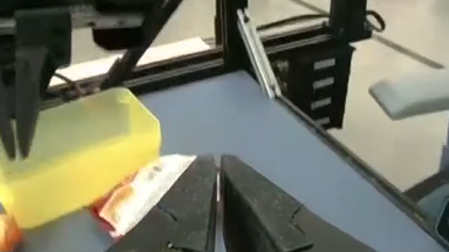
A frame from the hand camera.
### Is the yellow-green bin at [81, 155] within a radius of 60 centimetres around the gripper fingertips?
(A) No
(B) Yes
B

